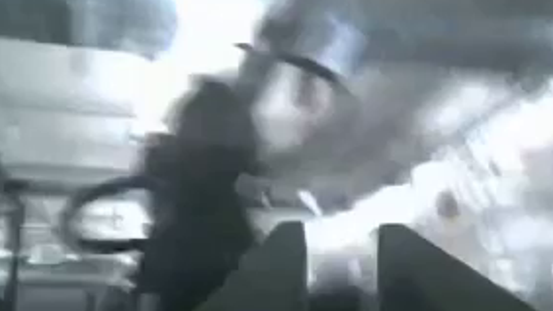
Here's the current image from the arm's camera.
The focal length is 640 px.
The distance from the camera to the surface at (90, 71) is 116in.
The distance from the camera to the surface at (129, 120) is 128in.
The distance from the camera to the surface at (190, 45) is 112in.
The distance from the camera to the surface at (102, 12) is 105in.
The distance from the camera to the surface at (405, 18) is 107in.
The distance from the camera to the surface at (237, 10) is 106in.
